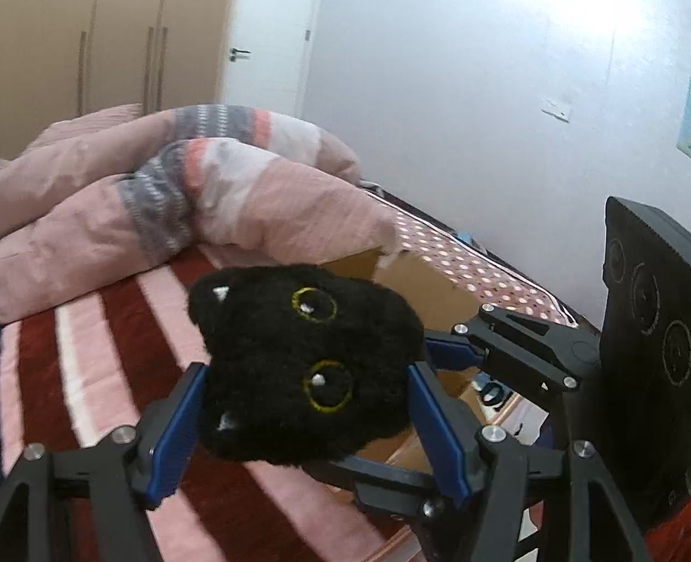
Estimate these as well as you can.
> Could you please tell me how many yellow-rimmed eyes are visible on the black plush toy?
Two eyes
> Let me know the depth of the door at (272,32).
2.24 metres.
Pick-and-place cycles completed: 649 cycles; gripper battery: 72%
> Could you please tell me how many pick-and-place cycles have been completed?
649 pick-and-place cycles have been completed.
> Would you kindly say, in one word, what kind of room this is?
Bedroom
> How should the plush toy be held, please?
Gently, with a light squeeze
